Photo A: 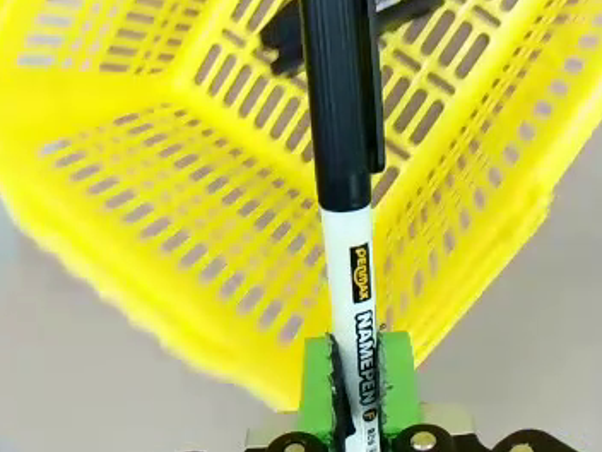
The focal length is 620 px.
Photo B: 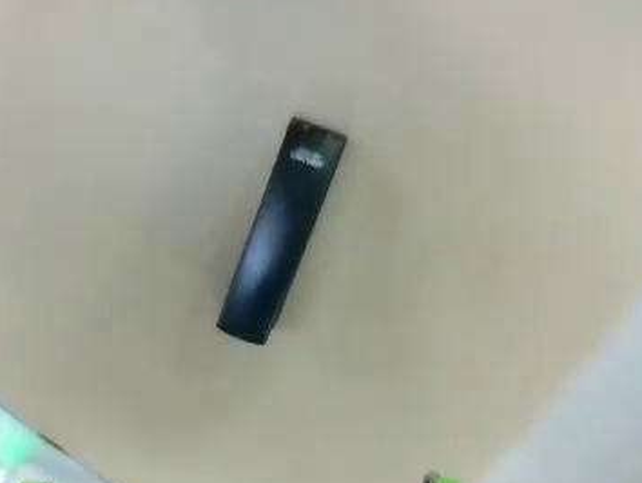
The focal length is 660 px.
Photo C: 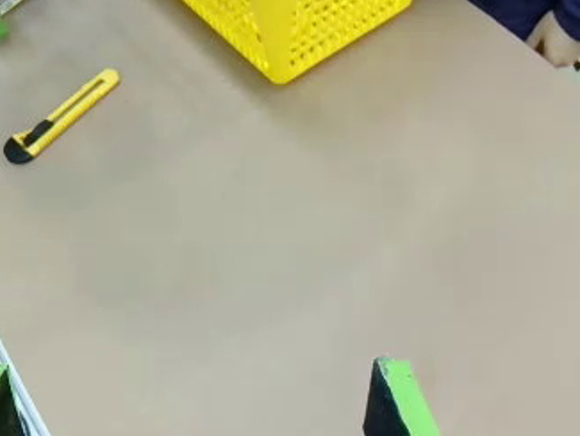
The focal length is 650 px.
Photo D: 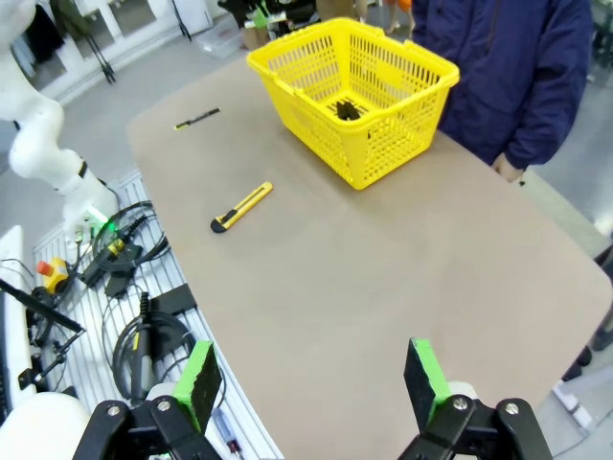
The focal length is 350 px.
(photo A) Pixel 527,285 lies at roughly 42.6 centimetres from the camera.
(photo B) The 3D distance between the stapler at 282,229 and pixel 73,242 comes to 15.8 centimetres.
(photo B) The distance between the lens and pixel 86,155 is 39.4 centimetres.
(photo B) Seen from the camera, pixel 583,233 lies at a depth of 36.5 centimetres.
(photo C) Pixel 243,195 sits 58.8 centimetres from the camera.
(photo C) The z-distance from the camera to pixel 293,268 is 54.8 centimetres.
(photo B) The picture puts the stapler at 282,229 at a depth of 34.1 centimetres.
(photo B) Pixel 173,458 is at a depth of 44.3 centimetres.
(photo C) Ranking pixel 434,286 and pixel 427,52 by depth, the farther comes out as pixel 427,52.
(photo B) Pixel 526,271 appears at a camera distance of 37.5 centimetres.
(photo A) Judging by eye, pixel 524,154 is 24.0 centimetres from the camera.
